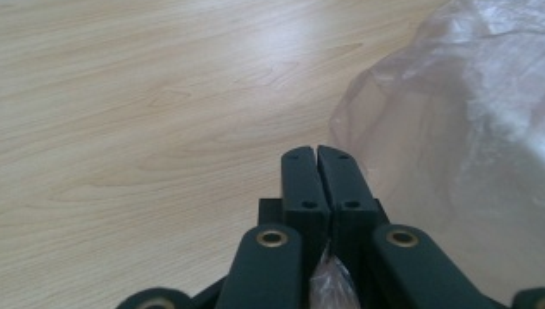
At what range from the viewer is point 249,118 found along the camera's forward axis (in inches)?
10.92

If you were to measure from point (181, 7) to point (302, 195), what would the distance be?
326mm

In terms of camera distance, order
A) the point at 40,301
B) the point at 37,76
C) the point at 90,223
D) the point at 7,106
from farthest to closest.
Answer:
the point at 37,76, the point at 7,106, the point at 90,223, the point at 40,301

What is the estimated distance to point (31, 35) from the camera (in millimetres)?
312

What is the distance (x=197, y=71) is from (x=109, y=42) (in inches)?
3.25

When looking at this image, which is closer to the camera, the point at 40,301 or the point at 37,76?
the point at 40,301

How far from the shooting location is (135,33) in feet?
1.074

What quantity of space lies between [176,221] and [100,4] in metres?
0.246

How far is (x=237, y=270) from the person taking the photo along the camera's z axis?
64 millimetres

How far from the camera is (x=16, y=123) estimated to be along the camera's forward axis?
25.4cm

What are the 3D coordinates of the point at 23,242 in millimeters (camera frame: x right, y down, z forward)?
(-136, 48, 204)

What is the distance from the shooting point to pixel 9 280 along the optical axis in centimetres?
19.1

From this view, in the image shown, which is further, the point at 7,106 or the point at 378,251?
the point at 7,106

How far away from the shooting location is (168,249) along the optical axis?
20.9 centimetres

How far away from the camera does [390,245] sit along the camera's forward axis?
0.226ft

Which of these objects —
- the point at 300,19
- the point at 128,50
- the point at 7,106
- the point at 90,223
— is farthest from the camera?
the point at 300,19

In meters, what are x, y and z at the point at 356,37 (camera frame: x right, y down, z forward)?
(0.080, -0.112, 0.357)

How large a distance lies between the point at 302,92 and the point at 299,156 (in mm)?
196

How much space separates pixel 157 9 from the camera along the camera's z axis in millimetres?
353

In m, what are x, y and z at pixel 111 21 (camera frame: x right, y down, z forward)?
(-0.144, -0.119, 0.334)

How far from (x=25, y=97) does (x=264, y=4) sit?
0.755 feet

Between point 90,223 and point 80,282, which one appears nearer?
point 80,282

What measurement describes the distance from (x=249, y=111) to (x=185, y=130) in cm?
5.0
